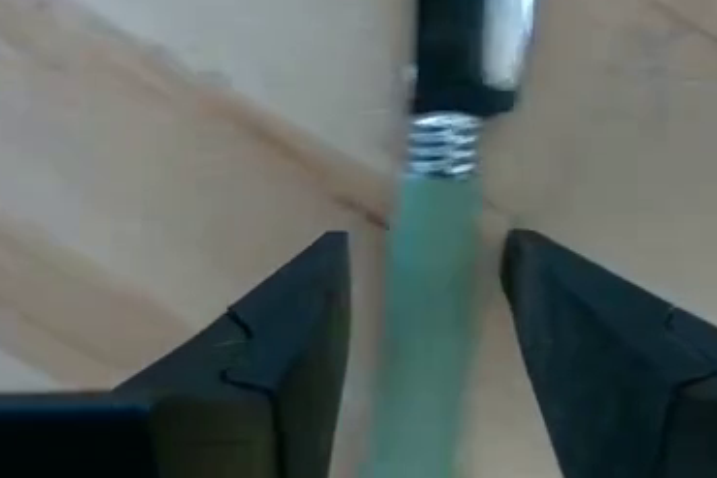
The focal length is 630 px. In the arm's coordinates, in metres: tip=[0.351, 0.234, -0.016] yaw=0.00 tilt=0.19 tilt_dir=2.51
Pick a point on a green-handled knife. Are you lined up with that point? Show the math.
Green-handled knife: at (436, 295)
Where the gripper would land: (447, 266)
Gap right in the picture ≈ -0.001 m
Gap up in the picture ≈ 0.001 m
Picture right, in the arm's axes = (cos(yaw), sin(yaw)) = (cos(0.00), sin(0.00)) = (1.000, 0.000)
Picture up, in the arm's axes = (-sin(yaw), cos(yaw)) = (0.000, 1.000)
Move = gap right × picture right + gap up × picture up = -0.001 × (1.000, 0.000) + 0.001 × (0.000, 1.000) = (-0.001, 0.001) m
Goal = tip + move = (0.351, 0.234) + (-0.001, 0.001) = (0.350, 0.235) m
Length of the move = √((-0.001)² + 0.001²) = 0.001 m
Lined up (within 0.02 m)? 0.001 < 0.02, so yes
